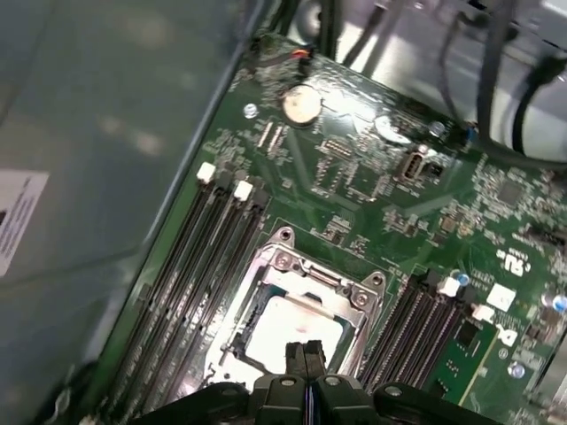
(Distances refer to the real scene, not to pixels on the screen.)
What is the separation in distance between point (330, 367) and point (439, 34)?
19.9cm

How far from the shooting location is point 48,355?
142 mm

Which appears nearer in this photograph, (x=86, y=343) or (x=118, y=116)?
(x=118, y=116)

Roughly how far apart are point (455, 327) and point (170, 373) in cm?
15.8

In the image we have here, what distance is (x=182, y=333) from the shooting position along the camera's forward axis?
0.194 m

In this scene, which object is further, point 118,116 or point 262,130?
point 262,130

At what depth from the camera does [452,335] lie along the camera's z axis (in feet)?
0.613

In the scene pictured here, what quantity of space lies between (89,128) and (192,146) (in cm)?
9.1

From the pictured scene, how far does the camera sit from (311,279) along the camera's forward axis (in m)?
0.188

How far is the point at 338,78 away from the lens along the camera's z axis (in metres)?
0.189

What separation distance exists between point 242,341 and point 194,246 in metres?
0.058

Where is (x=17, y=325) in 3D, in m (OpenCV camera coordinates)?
(-0.083, 0.034, 0.109)

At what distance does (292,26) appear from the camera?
0.672 feet

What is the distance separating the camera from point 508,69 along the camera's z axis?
201 mm

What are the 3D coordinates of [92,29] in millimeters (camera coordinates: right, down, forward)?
(-45, -44, 82)

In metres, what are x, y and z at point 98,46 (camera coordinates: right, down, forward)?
(-0.045, -0.042, 0.086)

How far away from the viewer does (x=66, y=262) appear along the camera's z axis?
0.119 m

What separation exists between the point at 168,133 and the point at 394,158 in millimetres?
117

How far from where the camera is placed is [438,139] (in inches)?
7.48

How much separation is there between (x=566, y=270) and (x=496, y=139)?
8.2 centimetres
